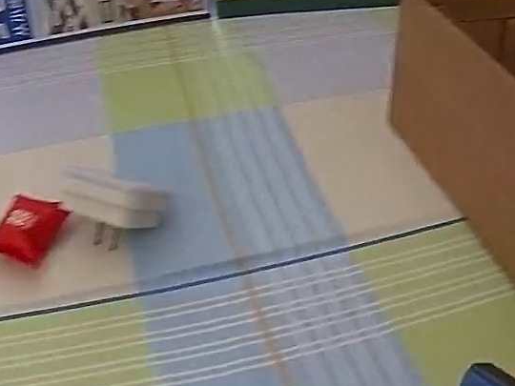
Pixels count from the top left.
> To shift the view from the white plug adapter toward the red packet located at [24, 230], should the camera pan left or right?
left
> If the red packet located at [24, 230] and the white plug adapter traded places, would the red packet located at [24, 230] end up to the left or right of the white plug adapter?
right
